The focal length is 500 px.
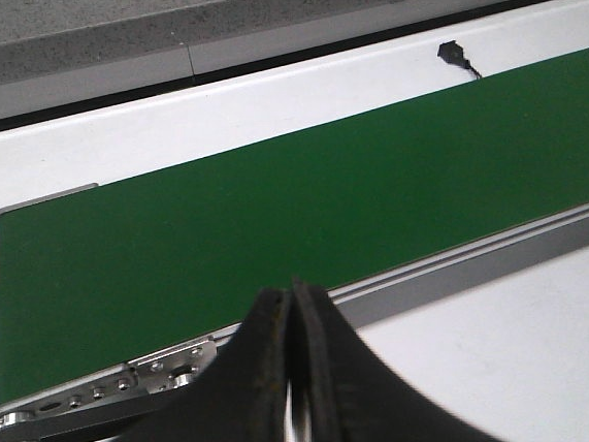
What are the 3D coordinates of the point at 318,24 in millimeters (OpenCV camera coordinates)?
(27, -222, 566)

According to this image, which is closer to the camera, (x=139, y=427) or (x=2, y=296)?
(x=139, y=427)

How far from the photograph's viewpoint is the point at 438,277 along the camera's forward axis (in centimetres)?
37.5

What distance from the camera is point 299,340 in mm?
107

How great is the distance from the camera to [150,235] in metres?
0.36

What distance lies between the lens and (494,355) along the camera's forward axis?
0.37 metres

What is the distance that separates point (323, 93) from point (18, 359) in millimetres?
386

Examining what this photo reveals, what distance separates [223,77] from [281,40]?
0.08 m

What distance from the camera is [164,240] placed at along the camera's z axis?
1.178 feet

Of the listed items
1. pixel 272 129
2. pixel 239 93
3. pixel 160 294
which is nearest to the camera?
pixel 160 294

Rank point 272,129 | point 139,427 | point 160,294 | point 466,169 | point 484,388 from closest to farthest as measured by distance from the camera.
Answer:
point 139,427
point 160,294
point 484,388
point 466,169
point 272,129

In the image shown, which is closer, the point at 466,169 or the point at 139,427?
the point at 139,427

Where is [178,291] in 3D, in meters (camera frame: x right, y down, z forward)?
(-0.076, 0.046, 0.334)

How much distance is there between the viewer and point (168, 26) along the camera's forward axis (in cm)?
50.5

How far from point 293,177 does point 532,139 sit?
192 mm

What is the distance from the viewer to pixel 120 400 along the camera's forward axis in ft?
1.02

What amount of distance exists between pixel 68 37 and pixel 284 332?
1.574 ft

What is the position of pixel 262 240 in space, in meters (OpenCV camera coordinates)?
(-0.023, 0.013, 0.356)

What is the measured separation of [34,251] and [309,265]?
0.19 m

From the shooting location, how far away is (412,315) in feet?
1.29

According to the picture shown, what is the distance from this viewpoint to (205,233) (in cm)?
36.1

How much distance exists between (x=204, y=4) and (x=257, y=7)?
0.06 m
